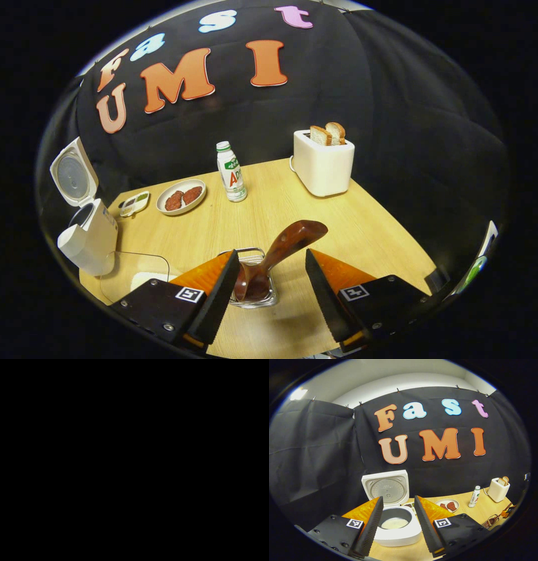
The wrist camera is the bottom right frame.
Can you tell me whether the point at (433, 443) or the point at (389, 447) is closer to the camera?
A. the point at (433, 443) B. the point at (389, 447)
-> A
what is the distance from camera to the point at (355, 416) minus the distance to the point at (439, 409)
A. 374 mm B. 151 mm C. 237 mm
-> A
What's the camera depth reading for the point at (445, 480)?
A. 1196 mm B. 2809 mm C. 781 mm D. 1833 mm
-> C
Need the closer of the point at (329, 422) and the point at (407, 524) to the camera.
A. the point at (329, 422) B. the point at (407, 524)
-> B
